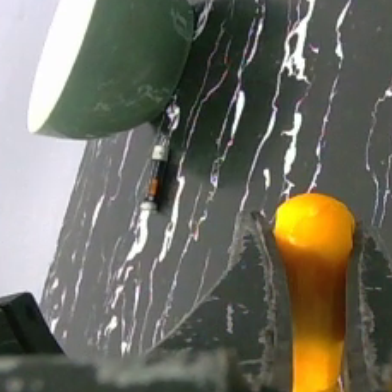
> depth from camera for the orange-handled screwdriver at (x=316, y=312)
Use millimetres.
~121 millimetres
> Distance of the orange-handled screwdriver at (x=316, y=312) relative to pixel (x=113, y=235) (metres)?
~0.400 metres
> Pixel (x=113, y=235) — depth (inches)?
~20.2 inches
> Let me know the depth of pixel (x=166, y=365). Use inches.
~1.6 inches
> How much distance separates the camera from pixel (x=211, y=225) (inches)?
~14.0 inches
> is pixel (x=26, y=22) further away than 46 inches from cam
no
